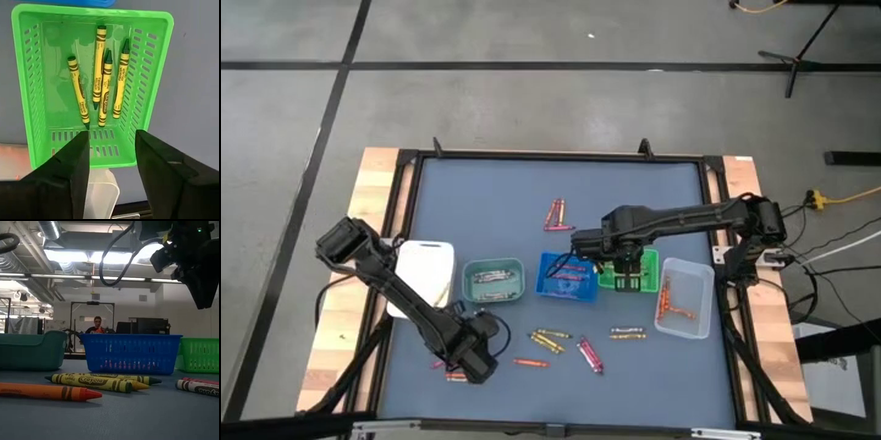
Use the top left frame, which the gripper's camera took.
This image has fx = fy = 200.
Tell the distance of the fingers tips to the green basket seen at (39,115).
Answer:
roughly 0.109 m
